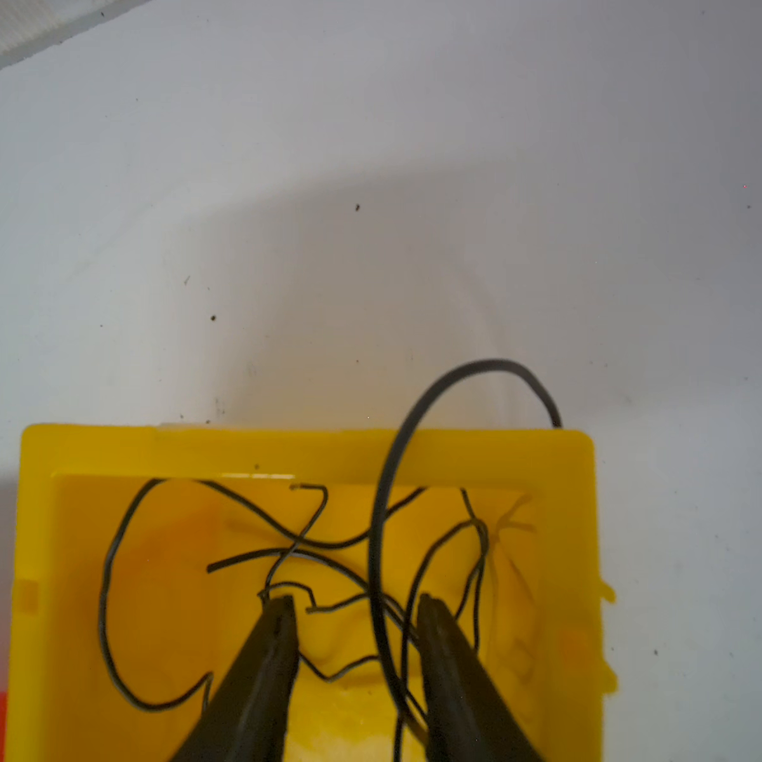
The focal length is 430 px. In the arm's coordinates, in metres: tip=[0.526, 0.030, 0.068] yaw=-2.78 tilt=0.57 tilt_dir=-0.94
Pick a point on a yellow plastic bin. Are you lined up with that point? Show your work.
Yellow plastic bin: at (58, 723)
Going straight down, the gripper lands at: (377, 545)
Error right in the picture ≈ -0.066 m
Error up in the picture ≈ -0.022 m
Picture right, in the arm's axes = (cos(yaw), sin(yaw)) = (cos(-2.78), sin(-2.78)) = (-0.935, -0.354)
Picture up, in the arm's axes = (-sin(yaw), cos(yaw)) = (0.354, -0.935)
Move = error right × picture right + error up × picture up = -0.066 × (-0.935, -0.354) + (-0.022) × (0.354, -0.935) = (0.054, 0.044) m
Target = tip + move = (0.526, 0.030) + (0.054, 0.044) = (0.580, 0.074) m
Distance to move = √(0.054² + 0.044²) = 0.070 m
Lined up (within 0.02 m)? 0.070 ≥ 0.02, so no
